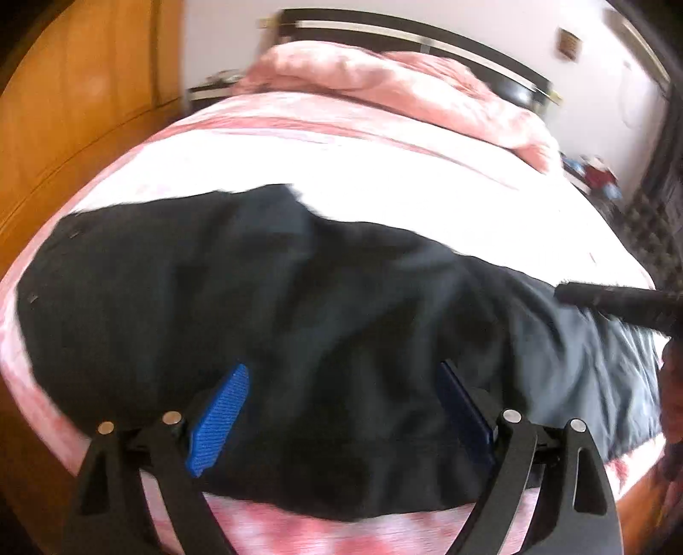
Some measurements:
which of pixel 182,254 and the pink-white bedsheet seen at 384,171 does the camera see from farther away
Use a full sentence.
Seen from the camera, of pixel 182,254 and the pink-white bedsheet seen at 384,171 the further one is the pink-white bedsheet seen at 384,171.

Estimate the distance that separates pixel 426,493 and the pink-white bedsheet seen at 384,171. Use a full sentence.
The vector from pixel 426,493 to the pink-white bedsheet seen at 384,171 has a length of 40.9 centimeters.

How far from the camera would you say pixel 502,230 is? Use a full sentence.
Pixel 502,230 is at a depth of 33.4 centimeters.

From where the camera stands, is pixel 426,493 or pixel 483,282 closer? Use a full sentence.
In the comparison between pixel 426,493 and pixel 483,282, the closer to the camera is pixel 426,493.

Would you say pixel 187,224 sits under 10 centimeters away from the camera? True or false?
False

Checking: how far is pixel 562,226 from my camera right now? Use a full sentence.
By my estimate, pixel 562,226 is 41.2 centimeters from the camera.

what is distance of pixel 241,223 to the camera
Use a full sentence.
The depth at pixel 241,223 is 19.5 centimeters.

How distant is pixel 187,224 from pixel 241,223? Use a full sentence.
The actual distance between pixel 241,223 and pixel 187,224 is close to 5.0 centimeters.

